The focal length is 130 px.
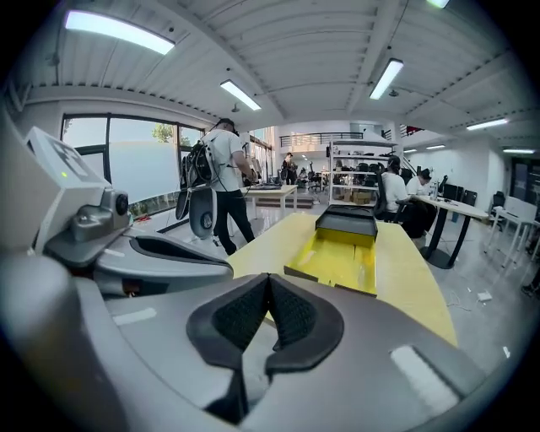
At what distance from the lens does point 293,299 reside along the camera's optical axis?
74mm

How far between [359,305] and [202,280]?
0.10 meters

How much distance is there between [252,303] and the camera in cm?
8.2

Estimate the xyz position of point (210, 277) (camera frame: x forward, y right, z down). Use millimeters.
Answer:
(89, -47, 53)

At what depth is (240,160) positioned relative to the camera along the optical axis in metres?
1.06

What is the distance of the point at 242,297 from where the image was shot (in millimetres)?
72

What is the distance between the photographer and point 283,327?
7.9 centimetres

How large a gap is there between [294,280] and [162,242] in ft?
0.40

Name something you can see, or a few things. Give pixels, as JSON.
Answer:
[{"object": "drawer", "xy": [339, 258]}]

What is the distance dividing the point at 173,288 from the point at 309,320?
89 mm

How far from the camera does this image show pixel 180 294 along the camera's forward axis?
59 millimetres

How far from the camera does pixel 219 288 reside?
0.243ft

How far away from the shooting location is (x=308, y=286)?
0.268 feet

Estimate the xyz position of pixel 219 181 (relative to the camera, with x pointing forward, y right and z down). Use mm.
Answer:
(1112, -460, -271)
